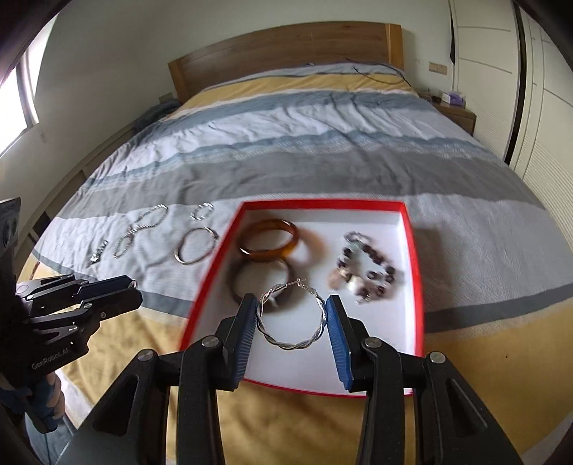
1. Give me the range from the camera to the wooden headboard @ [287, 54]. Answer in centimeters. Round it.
That's 116 cm.
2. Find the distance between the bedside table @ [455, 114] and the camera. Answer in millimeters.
1001 mm, roughly.
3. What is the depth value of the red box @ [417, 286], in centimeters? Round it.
About 17 cm.
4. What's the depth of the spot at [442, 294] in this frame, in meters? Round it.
It's about 0.19 m away.
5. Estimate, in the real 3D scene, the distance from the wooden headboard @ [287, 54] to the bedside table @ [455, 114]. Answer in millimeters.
1264 mm
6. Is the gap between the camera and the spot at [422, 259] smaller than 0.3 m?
yep
